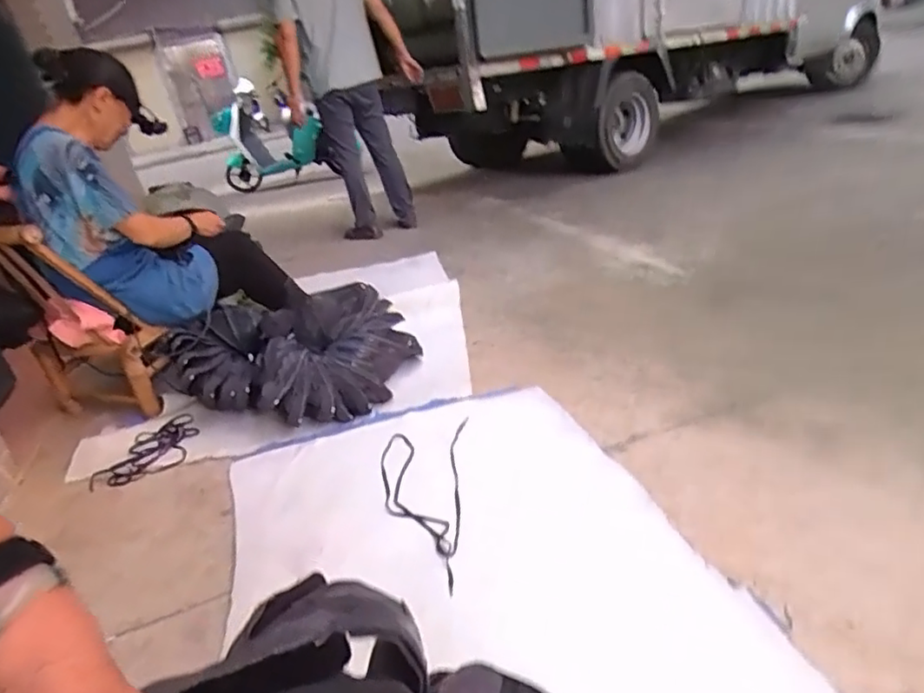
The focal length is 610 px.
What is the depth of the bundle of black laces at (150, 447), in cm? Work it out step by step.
Edges: (88, 486), (199, 430)
True size ≈ 32.6 cm
Apparent size = √((199 − 88)² + (486 − 430)²) = 124 px
Distance = focal length × true size / apparent size = 610 × 32.6 / 124 = 160.4 cm
